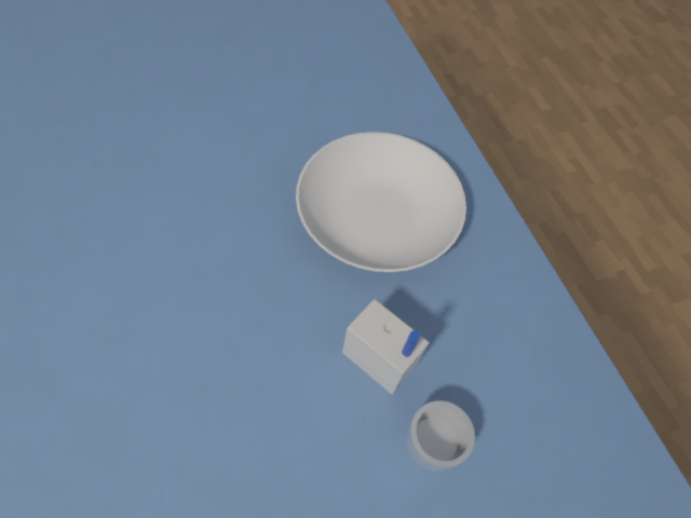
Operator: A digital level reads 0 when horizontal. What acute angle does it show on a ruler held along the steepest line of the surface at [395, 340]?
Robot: ~0°
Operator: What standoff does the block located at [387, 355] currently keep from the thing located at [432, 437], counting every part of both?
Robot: ~3.0 centimeters
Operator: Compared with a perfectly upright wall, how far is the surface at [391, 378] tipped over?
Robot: ~0°
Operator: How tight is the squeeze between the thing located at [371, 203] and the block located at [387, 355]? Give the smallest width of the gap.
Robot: ~4.4 centimeters
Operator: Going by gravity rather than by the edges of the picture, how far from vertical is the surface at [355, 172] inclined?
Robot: ~60°
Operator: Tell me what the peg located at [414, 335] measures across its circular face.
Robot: ~0.9 centimeters
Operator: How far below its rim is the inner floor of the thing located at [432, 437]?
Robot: ~3.5 centimeters
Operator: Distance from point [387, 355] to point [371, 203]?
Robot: ~21.8 centimeters
